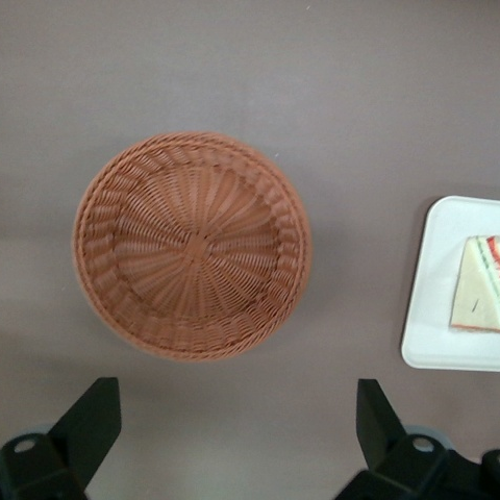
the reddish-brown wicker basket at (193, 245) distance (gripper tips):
0.394 m
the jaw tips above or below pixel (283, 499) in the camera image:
above
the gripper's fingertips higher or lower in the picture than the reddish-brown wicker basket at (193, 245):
lower
